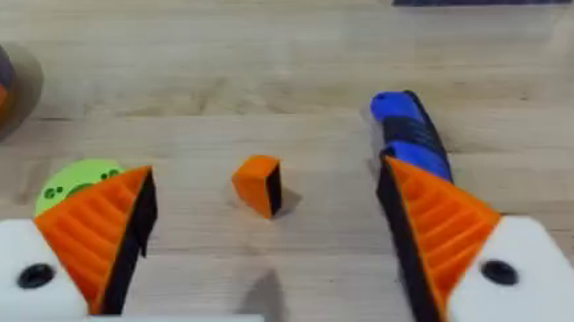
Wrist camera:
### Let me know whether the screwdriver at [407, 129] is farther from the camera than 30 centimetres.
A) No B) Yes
B) Yes

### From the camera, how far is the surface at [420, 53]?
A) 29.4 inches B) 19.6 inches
B) 19.6 inches

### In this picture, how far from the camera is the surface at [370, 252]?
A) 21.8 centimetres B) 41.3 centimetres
B) 41.3 centimetres

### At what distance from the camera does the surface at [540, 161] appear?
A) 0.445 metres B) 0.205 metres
A) 0.445 metres

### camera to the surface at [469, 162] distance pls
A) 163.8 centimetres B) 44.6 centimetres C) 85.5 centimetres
B) 44.6 centimetres

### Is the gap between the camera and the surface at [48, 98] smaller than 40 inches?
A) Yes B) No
A) Yes

